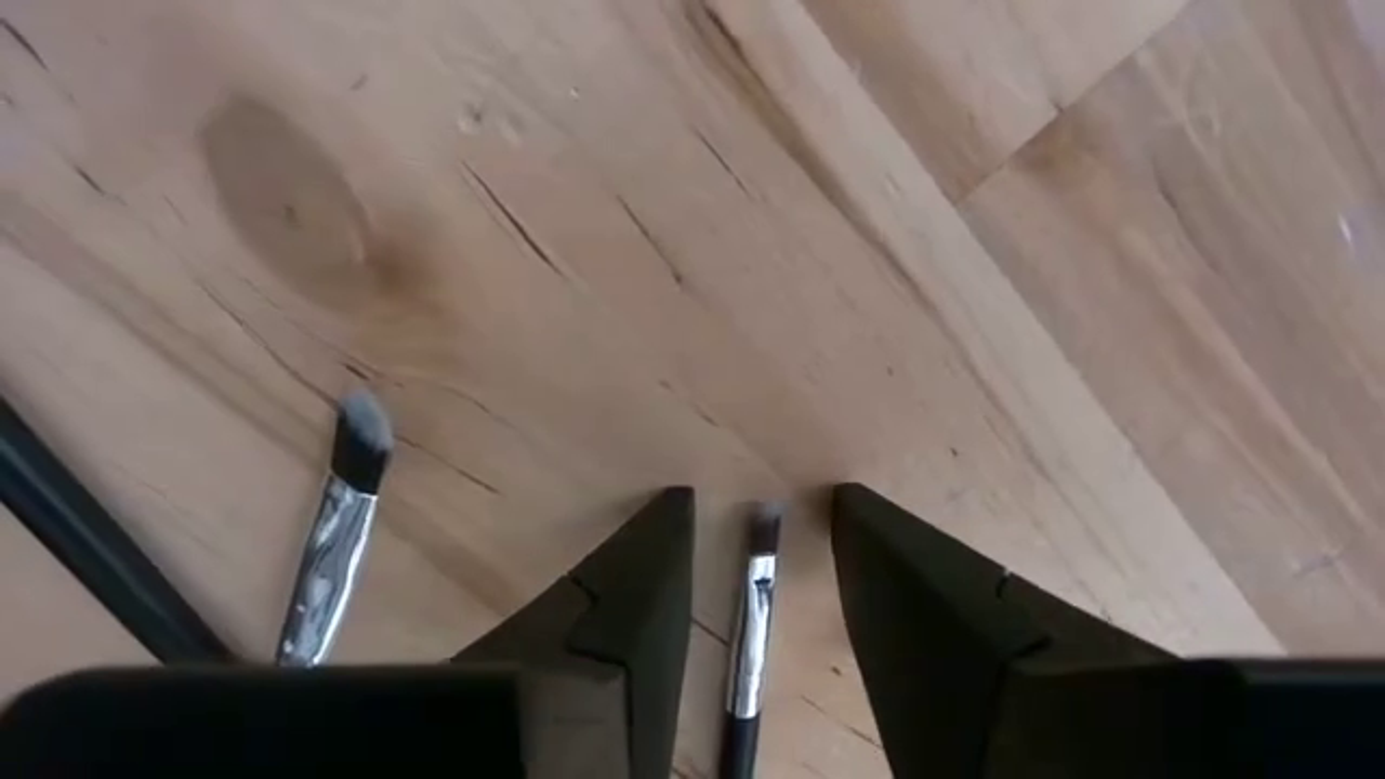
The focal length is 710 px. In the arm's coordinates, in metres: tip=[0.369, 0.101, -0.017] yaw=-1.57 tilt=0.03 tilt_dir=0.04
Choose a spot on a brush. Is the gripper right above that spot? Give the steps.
Brush: at (338, 539)
Spot straight below the gripper: (774, 509)
Offset right in the picture ~ -0.061 m
Offset up in the picture ~ 0.002 m
Picture right, in the arm's axes = (cos(yaw), sin(yaw)) = (cos(-1.57), sin(-1.57)) = (0.001, -1.000)
Picture up, in the arm's axes = (-sin(yaw), cos(yaw)) = (1.000, 0.001)
Move = offset right * picture right + offset up * picture up = -0.061 * (0.001, -1.000) + 0.002 * (1.000, 0.001) = (0.002, 0.061) m
Goal = tip + move = (0.369, 0.101) + (0.002, 0.061) = (0.371, 0.162) m
Length of the move = sqrt(0.002**2 + 0.061**2) = 0.061 m
Lined up (within 0.02 m)? 0.061 >= 0.02, so no
